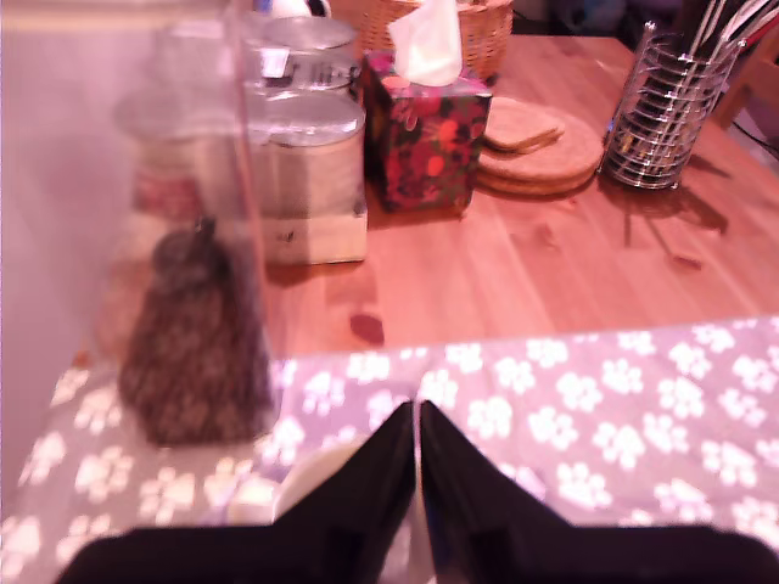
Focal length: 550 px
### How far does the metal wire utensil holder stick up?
146 mm

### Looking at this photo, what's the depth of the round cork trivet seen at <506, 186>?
598 mm

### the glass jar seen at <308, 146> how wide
80 mm

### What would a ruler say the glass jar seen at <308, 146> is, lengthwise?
145 mm

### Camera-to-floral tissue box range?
512 mm

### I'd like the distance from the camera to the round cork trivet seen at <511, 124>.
622 mm

